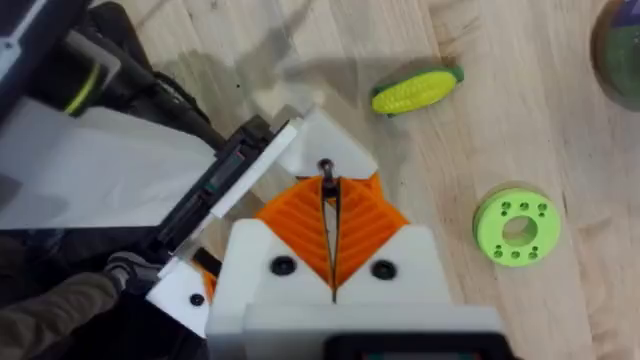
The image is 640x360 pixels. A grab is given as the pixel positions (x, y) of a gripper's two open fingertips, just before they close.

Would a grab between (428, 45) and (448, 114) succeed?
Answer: Yes

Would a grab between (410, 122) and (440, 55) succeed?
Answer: Yes

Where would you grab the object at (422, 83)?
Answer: [[406, 63], [422, 115]]

